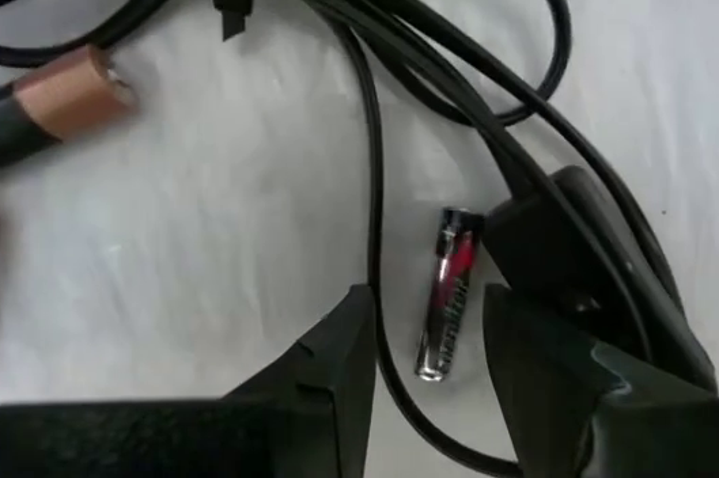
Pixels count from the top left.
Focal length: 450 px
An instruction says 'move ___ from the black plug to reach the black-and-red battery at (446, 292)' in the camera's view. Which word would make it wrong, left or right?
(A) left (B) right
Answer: B
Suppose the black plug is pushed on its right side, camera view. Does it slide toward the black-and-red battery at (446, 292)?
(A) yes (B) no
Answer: A
